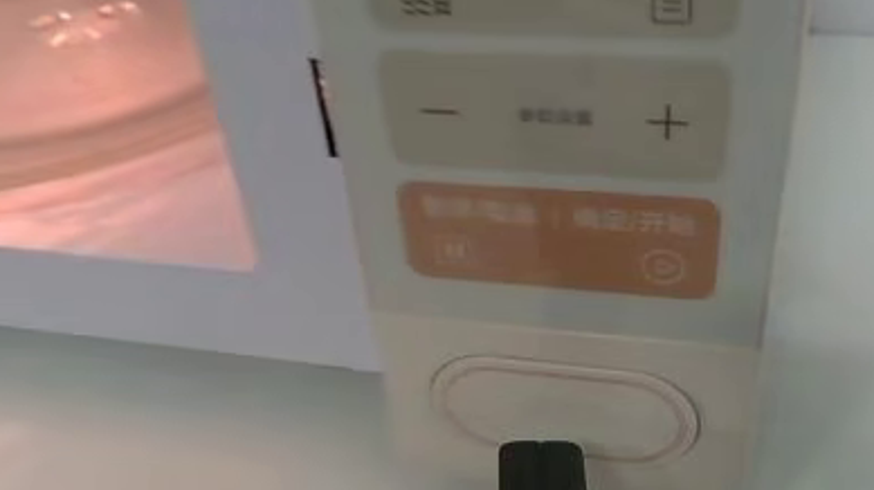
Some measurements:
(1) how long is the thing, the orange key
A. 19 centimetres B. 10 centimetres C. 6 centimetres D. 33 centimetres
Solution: C
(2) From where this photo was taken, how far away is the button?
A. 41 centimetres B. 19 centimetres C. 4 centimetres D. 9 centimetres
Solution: B
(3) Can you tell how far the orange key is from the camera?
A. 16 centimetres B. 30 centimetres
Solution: A
